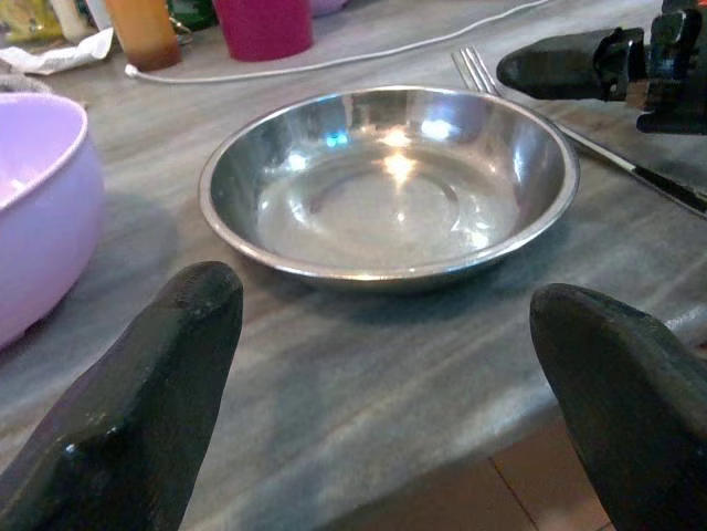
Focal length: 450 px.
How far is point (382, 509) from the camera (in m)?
0.119
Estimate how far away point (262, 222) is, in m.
0.200
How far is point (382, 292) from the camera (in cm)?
15.4
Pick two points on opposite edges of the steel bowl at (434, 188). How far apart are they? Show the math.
True span ≈ 14.6 cm
Endpoints: (200, 188), (576, 188)
Apparent span = 576 − 200 = 376 px
